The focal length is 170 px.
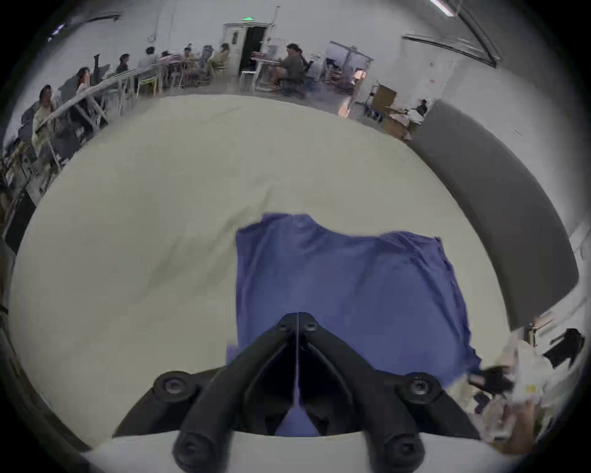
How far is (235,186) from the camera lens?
13.13 inches

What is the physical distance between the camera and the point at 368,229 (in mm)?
363

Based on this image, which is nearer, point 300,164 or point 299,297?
point 299,297

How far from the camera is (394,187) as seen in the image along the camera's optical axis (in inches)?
20.85

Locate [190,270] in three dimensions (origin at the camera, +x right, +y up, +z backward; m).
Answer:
(-0.150, -0.047, -0.220)

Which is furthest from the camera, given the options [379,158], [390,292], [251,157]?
[379,158]

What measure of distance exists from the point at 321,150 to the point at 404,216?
0.328 metres

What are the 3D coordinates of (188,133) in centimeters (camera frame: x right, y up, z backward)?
(-33.6, 32.6, -42.1)

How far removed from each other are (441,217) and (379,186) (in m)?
0.322

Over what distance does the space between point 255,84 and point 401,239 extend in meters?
4.198

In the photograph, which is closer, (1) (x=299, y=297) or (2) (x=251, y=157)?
(1) (x=299, y=297)

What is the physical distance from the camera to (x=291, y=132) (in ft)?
1.832

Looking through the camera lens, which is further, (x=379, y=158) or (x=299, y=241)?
(x=379, y=158)

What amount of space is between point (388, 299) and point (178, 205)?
0.417 m

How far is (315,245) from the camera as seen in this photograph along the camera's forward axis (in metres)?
0.291

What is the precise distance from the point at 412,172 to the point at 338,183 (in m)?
0.558

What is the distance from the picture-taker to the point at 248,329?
19.6cm

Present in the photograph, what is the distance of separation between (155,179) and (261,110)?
1.956ft

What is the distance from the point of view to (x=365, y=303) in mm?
258

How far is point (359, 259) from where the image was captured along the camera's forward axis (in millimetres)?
306

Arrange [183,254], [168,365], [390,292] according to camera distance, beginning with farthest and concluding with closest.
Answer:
[390,292] → [183,254] → [168,365]

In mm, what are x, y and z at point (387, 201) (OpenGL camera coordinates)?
(263, 102, -455)

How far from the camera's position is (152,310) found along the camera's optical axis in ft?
0.557
